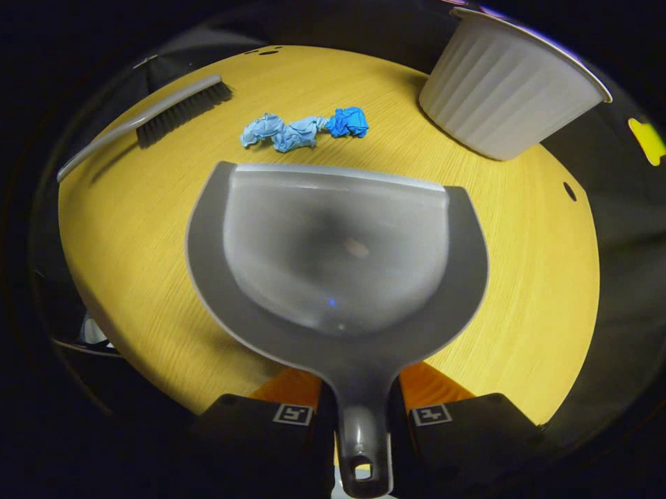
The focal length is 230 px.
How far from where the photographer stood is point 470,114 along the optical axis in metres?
0.182

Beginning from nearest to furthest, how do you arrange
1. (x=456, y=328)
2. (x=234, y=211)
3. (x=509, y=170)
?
(x=456, y=328) < (x=234, y=211) < (x=509, y=170)

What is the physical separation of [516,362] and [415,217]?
8.51 inches

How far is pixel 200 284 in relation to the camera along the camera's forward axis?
0.113 meters

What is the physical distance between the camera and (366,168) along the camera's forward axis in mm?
201

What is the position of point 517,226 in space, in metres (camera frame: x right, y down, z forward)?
(0.225, -0.035, 0.204)

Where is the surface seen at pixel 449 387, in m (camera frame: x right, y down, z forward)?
(0.054, 0.077, 0.077)

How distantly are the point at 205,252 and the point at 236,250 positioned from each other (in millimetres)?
29

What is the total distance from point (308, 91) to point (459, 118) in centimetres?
20.8

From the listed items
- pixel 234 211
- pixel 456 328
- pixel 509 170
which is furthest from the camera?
pixel 509 170

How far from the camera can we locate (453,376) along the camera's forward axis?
0.471 feet

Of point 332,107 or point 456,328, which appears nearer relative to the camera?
point 456,328

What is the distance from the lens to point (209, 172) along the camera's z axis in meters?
0.182

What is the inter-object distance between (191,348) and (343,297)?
0.440ft

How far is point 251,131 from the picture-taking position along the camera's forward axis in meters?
0.177

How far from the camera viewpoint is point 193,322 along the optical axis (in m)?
0.141

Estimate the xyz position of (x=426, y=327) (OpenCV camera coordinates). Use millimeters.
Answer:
(62, 60, 132)

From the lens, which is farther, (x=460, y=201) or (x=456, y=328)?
(x=460, y=201)

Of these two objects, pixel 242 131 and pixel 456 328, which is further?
pixel 242 131

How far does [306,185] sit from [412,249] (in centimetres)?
10.5

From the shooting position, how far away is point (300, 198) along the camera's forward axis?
0.174 m

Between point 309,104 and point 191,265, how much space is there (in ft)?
0.816

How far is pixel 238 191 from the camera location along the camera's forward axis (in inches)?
6.75
